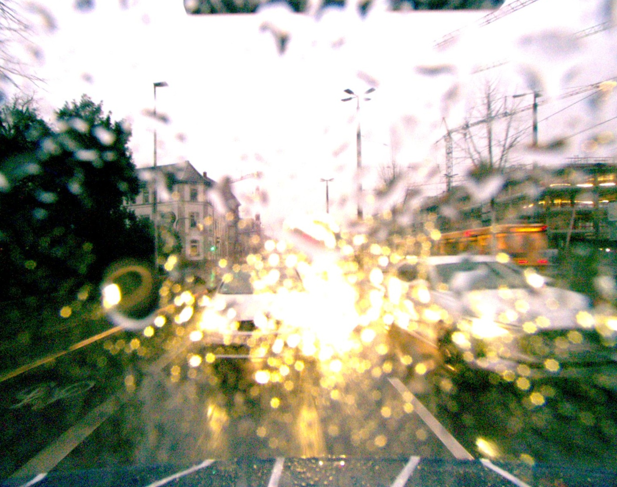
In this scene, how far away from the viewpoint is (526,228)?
21917 millimetres

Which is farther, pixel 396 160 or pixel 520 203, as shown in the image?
pixel 520 203

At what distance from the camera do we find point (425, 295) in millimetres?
6324

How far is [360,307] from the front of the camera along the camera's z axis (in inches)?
424

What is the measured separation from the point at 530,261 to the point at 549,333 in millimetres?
18449

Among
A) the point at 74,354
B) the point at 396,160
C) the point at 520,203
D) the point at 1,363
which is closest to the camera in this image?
the point at 1,363

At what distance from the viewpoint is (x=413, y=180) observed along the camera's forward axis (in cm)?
2072

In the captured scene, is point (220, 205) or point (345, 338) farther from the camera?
point (220, 205)

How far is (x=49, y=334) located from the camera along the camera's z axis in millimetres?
7613

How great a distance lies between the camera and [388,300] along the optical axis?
25.4 feet

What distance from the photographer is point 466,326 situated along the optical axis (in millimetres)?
5199

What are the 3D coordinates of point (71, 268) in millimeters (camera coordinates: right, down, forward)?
(-7061, 740, 11389)

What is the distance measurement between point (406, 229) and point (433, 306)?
22344 millimetres

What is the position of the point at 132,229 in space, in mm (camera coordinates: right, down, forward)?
(-7036, -541, 15462)

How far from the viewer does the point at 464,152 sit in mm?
12004

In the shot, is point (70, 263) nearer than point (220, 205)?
Yes

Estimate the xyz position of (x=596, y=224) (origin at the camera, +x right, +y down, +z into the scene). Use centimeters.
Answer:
(4806, -306, 7042)

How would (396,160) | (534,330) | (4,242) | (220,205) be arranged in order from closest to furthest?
(534,330) < (4,242) < (396,160) < (220,205)

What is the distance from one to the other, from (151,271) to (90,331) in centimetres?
1001

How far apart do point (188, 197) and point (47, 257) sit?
46.2m

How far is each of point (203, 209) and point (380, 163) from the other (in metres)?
39.2

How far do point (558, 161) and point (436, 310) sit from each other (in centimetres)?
7646

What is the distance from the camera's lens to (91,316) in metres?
9.31
